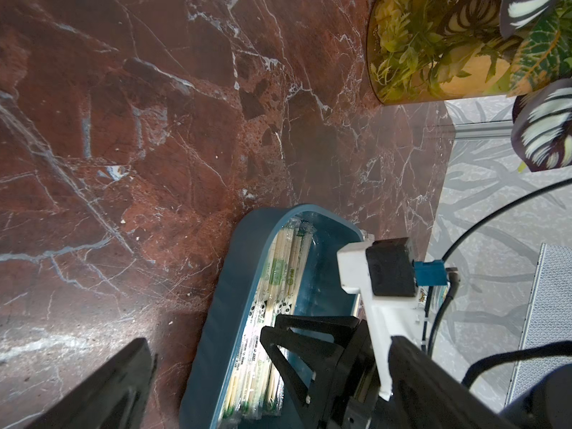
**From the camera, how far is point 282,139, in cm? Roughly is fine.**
26

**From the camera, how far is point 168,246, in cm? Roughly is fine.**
19

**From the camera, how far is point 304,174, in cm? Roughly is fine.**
29

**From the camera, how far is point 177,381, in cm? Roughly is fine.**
21

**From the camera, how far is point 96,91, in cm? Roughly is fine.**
14

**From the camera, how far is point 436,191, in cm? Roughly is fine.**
66

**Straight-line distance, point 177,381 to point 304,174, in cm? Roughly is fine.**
24

